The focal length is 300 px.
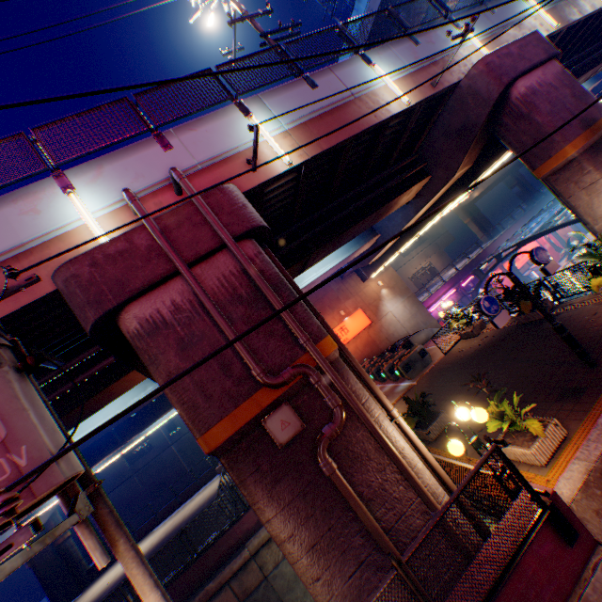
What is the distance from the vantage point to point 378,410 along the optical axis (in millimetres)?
6234

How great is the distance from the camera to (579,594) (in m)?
4.30

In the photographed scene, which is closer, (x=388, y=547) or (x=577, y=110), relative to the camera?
(x=388, y=547)

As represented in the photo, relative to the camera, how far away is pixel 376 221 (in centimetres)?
1485

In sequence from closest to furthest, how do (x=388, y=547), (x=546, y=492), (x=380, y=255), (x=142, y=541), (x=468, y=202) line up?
1. (x=546, y=492)
2. (x=388, y=547)
3. (x=380, y=255)
4. (x=142, y=541)
5. (x=468, y=202)

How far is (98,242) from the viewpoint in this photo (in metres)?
6.76

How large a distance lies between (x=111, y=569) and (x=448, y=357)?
3382 cm

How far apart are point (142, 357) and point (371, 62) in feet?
38.0

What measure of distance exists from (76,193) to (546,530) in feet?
36.1

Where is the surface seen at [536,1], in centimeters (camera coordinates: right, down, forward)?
(1076, -1368, 1374)

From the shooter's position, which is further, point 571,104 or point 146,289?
point 571,104

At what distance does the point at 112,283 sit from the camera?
5750 millimetres

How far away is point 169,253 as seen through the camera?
5957 mm

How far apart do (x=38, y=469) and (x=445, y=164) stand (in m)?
15.4

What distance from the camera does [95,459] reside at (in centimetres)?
2197

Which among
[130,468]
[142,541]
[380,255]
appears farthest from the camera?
[130,468]

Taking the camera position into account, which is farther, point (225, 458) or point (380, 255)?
point (380, 255)

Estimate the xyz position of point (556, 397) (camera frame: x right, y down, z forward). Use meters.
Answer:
(6.64, 2.50, 7.82)

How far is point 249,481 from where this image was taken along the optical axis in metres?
5.36

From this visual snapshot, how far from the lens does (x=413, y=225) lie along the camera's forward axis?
302cm

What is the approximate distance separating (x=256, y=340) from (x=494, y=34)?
1594 centimetres

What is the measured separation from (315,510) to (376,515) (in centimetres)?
117

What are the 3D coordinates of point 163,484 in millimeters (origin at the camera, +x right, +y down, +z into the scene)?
(-18227, 24323, 39812)
